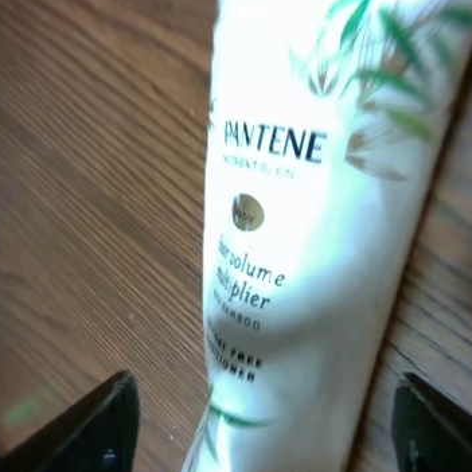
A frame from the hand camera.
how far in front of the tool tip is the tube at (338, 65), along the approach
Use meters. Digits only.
0.017
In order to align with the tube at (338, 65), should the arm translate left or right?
right
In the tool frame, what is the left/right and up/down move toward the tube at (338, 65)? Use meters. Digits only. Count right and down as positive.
[0.014, -0.066]
